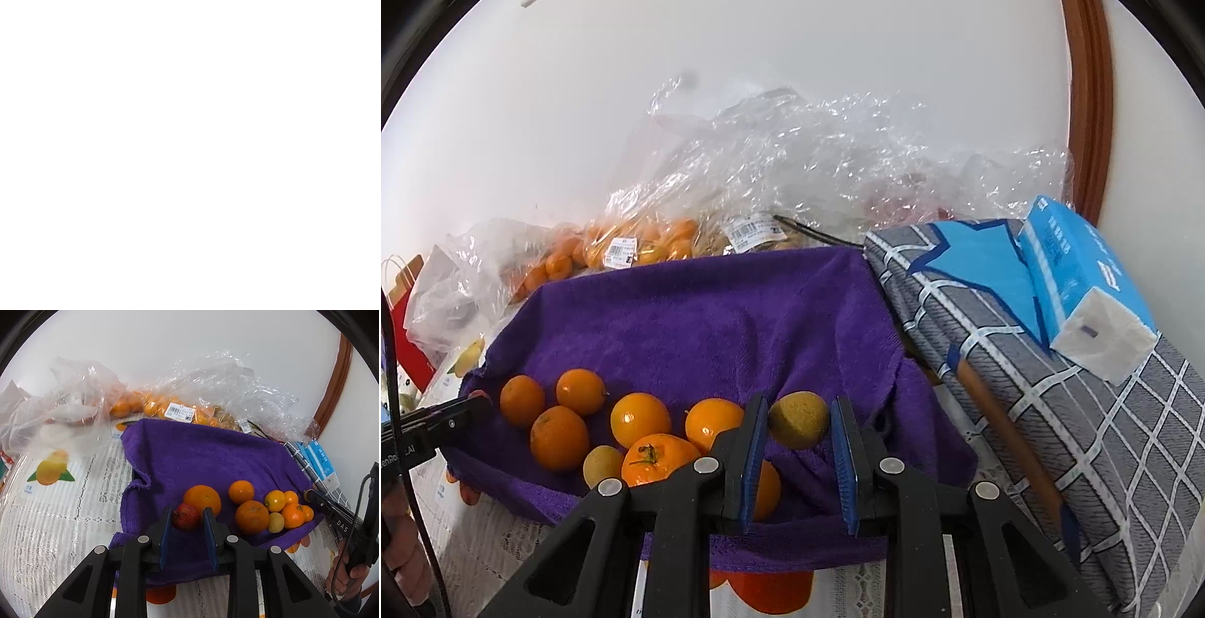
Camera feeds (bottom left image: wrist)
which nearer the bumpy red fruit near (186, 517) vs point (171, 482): the bumpy red fruit near (186, 517)
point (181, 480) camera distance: 18.8 cm
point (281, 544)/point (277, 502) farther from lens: point (277, 502)
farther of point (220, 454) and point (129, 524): point (220, 454)
